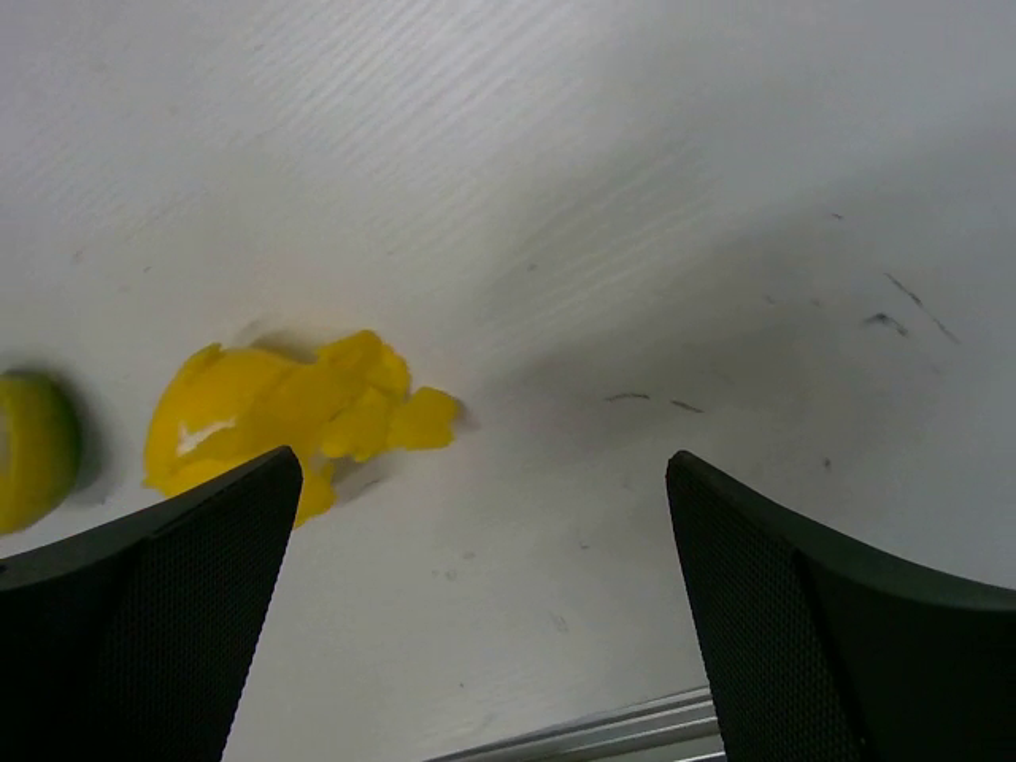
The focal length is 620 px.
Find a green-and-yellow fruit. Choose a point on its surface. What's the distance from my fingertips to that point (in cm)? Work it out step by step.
Where the fingertips would meet: pixel (482, 459), depth ≈ 14.9 cm
Green-and-yellow fruit: pixel (40, 432), depth ≈ 25.3 cm
Ahead = object depth - fingertip depth = 25.3 - 14.9 = 10.4 cm
Right of the fingertips ≈ -18.6 cm
Down from the fingertips ≈ 0.1 cm
Straight-line distance = √(ahead² + right² + down²) = √(10.4² + (-18.6)² + 0.1²) = 21.3 cm
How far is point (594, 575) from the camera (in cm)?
26.2
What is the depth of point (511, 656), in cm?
29.0
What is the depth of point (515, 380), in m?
0.232
